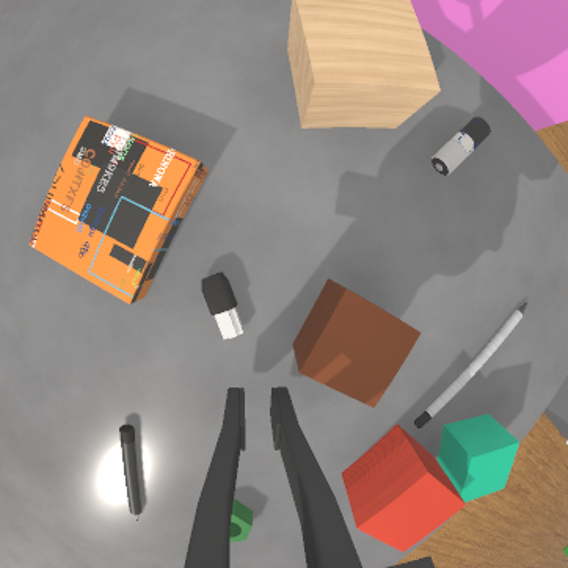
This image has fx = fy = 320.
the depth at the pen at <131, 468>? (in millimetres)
about 180 mm

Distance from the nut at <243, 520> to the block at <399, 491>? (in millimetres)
about 114 mm

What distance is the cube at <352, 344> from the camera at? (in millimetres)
about 141 mm

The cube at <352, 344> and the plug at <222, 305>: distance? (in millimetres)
about 70 mm

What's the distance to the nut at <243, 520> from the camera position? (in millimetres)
about 183 mm

